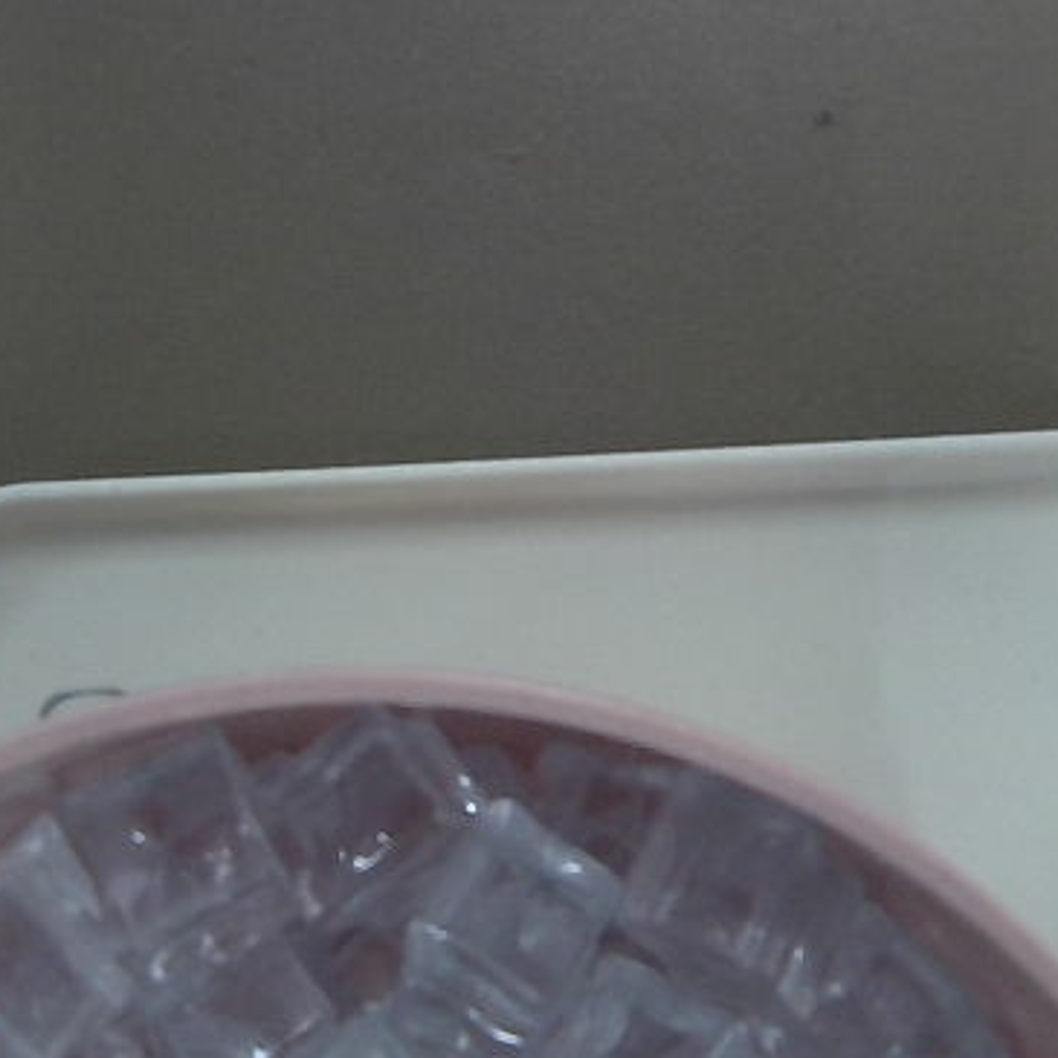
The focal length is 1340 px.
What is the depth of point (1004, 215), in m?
0.237
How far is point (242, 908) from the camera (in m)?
0.169
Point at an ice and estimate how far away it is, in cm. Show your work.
Location: (166, 833)
Edge pixels: (100, 889), (257, 821)
Apparent size = √((257 − 100)² + (889 − 821)²) = 171 px
True size ≈ 2.1 cm
Distance from the camera = focal length × true size ÷ apparent size = 1340 × 2.1 ÷ 171 = 16.5 cm
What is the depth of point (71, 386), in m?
0.238
